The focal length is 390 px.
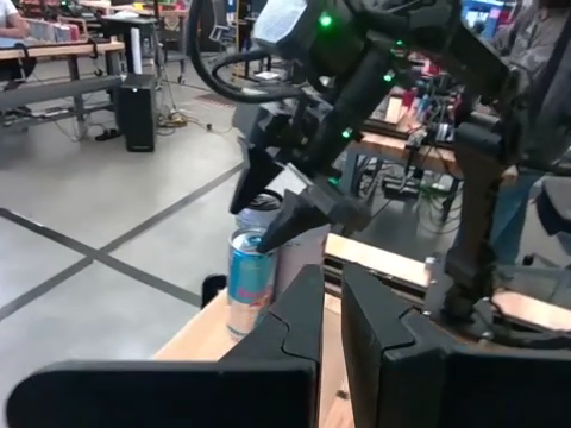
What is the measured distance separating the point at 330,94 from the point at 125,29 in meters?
3.863

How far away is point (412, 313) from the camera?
7.4 cm

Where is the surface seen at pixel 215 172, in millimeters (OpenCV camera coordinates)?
(-570, -336, 3177)

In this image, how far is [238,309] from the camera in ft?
1.420

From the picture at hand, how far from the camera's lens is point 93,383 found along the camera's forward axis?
0.035m

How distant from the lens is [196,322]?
479mm

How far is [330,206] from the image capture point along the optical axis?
0.306 meters

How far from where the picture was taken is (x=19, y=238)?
2.175 m

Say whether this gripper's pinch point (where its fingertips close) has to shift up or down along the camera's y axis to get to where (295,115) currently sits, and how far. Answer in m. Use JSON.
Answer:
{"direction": "up", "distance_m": 0.103}

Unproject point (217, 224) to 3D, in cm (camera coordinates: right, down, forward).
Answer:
(-44.4, 6.6, 251.6)

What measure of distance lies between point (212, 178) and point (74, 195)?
3.221 feet

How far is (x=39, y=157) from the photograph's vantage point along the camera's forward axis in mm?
3084

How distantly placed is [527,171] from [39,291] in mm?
2308

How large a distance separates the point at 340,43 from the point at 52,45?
3277 millimetres

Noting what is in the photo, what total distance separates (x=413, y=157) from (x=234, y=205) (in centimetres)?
135.7

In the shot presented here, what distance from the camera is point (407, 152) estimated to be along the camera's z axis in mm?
1612

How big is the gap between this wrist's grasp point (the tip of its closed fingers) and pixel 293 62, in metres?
0.247

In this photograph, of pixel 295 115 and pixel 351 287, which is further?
pixel 295 115

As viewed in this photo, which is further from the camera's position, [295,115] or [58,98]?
[58,98]

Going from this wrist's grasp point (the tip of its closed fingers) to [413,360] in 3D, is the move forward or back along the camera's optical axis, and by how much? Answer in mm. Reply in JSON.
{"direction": "back", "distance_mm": 53}

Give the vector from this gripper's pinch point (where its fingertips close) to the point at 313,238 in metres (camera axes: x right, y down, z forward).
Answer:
(0.019, 0.006, 0.307)

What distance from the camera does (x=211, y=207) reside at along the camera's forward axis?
105.94 inches

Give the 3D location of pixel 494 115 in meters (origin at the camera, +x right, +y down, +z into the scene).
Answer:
(0.278, -0.131, 0.509)

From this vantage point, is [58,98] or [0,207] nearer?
[0,207]

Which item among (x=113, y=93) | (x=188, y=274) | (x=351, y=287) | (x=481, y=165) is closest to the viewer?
(x=351, y=287)

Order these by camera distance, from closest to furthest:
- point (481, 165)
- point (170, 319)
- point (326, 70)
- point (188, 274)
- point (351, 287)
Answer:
point (351, 287) < point (326, 70) < point (481, 165) < point (170, 319) < point (188, 274)

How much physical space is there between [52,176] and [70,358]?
1780 mm
